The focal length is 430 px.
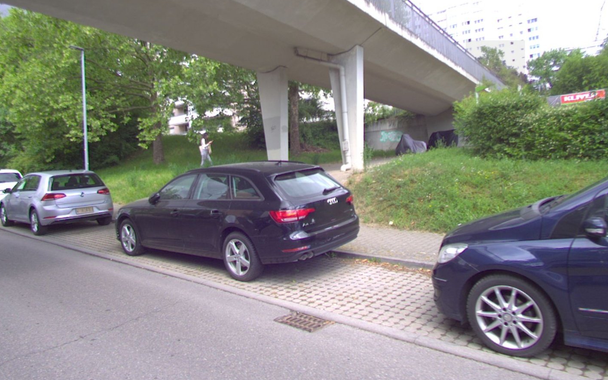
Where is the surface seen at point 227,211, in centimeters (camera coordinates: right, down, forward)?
(-98, 26, 550)

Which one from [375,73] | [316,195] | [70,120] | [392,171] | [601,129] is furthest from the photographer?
[70,120]

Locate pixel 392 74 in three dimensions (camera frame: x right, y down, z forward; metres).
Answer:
(3.52, -4.44, 16.81)

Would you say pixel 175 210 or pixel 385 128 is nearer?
pixel 175 210

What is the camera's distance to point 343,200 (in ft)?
18.6

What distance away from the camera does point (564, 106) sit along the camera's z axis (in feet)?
27.8

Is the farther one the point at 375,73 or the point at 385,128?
the point at 385,128

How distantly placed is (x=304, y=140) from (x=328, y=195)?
86.6ft

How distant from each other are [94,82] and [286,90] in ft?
57.7

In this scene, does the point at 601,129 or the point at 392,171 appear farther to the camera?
the point at 392,171

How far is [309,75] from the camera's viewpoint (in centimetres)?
1626

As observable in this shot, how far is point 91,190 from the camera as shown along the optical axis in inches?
406

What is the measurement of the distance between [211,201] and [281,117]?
938 centimetres

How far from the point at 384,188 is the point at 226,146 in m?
24.3

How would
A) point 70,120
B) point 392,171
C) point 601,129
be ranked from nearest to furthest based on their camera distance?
point 601,129, point 392,171, point 70,120

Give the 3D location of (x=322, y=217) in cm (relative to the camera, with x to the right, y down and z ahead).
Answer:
(24, 33, 537)

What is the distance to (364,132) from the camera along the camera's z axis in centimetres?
1354

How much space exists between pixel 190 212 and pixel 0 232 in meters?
7.95

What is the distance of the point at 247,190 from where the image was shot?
5.54 meters

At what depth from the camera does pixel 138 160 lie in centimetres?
2931

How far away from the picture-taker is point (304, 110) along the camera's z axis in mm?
30695

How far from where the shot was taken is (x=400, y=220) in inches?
323

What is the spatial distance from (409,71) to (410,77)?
2.66 ft
